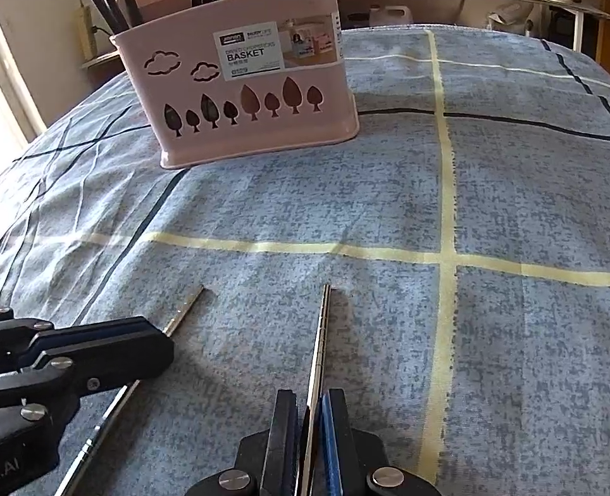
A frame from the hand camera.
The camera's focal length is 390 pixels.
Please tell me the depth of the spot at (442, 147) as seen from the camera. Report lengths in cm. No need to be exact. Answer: 22 cm
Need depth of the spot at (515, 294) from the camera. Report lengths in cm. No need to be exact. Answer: 14 cm
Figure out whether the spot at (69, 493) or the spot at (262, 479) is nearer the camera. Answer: the spot at (262, 479)
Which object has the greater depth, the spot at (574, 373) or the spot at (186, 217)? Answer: the spot at (186, 217)
